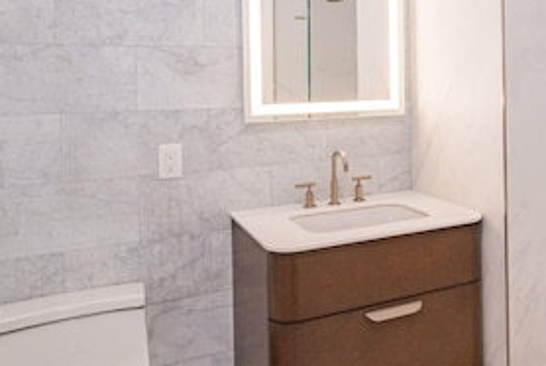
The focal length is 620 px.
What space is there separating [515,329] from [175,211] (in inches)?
47.7

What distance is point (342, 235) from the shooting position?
1856 millimetres

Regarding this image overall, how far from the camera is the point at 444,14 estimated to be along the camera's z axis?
2158 mm

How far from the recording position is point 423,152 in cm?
239

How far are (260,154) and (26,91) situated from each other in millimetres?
749

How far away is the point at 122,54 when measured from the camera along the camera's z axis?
2.14 metres

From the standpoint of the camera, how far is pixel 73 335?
2.04 meters

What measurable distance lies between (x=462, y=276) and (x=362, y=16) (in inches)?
42.7

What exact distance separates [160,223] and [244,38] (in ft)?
2.30

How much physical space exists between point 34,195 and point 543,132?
1.63 metres

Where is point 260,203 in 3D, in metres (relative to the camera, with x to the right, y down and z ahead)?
(-0.03, 0.07, 2.32)

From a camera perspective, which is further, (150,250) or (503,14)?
(150,250)

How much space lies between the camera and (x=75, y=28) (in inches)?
82.7

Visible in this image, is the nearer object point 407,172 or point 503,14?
point 503,14

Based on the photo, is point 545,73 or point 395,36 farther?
point 395,36

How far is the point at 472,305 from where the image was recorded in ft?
6.57

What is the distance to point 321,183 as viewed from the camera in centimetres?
238

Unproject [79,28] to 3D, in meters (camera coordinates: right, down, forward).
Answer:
(-0.59, -0.49, 2.10)

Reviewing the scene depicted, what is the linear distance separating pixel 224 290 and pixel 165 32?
91cm

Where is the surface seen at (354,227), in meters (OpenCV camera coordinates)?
(0.30, 0.16, 2.25)

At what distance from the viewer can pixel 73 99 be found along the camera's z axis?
2.12m
